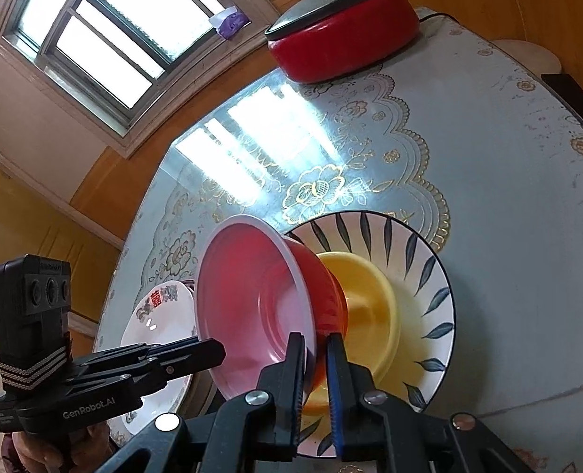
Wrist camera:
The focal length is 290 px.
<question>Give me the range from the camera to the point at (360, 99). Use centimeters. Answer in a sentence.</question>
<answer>The range from the camera to the point at (360, 99) is 41.5 centimeters.</answer>
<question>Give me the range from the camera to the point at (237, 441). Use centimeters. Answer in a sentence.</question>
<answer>The range from the camera to the point at (237, 441) is 5.8 centimeters.</answer>
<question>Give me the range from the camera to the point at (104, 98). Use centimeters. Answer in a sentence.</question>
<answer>The range from the camera to the point at (104, 98) is 154.7 centimeters.</answer>
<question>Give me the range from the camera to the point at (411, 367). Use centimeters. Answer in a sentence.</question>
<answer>The range from the camera to the point at (411, 367) is 15.7 centimeters.</answer>
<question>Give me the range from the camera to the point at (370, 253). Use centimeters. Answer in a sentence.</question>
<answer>The range from the camera to the point at (370, 253) is 22.2 centimeters.</answer>
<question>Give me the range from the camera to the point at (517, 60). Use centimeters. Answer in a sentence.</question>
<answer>The range from the camera to the point at (517, 60) is 26.8 centimeters.</answer>
